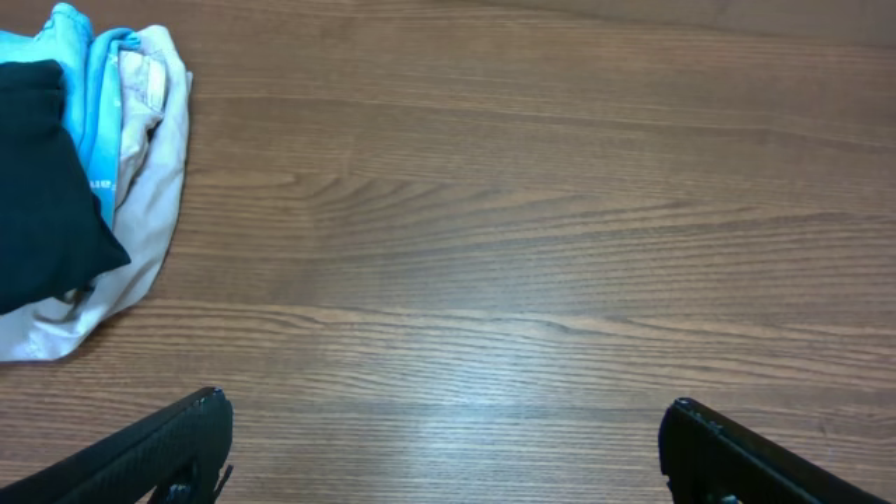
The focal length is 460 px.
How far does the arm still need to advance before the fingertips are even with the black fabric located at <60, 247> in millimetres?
That'd be 157 mm.

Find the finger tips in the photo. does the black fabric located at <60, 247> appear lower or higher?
In the photo, the black fabric located at <60, 247> appears higher than the finger tips.

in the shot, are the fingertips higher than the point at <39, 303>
No.

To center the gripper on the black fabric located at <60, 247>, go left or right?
I'd say left.

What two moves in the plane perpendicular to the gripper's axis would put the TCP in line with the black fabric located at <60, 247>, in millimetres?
Move 218 mm left and 36 mm down.

